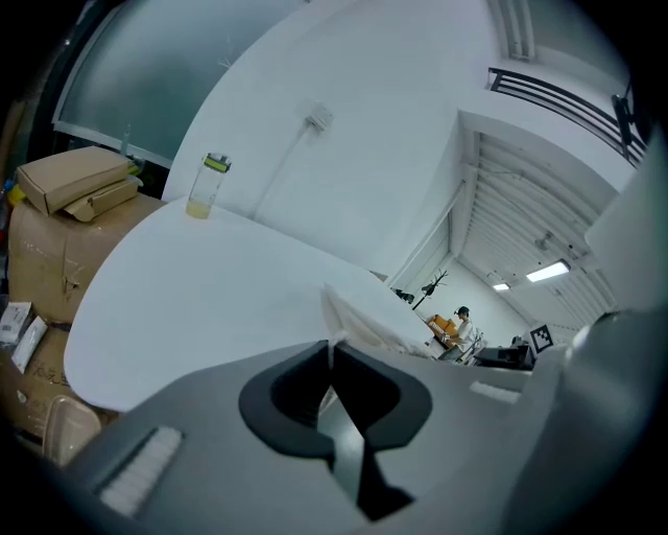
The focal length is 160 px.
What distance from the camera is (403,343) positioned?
1.314 ft

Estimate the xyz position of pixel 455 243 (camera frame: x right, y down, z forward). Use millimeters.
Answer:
(3476, -542, 3654)

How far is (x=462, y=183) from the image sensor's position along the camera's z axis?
162.6 cm

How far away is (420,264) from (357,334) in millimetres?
3381

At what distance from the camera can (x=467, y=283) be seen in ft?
13.731

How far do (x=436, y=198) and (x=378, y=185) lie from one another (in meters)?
1.067

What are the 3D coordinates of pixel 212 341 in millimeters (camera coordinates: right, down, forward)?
(-140, 93, 152)

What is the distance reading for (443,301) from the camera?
14.863 feet

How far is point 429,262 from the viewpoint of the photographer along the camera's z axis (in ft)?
11.808

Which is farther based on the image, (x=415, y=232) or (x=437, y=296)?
(x=437, y=296)

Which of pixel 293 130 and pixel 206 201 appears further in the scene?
pixel 293 130

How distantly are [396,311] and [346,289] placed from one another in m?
0.293

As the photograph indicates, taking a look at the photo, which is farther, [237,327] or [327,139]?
[327,139]

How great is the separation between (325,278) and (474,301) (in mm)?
5925

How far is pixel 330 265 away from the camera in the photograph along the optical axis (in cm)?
68.2

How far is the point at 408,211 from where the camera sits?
1.273 m

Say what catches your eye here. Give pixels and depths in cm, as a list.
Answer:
- bag (360, 319): 40.6 cm

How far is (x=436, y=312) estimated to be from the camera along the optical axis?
4593 millimetres
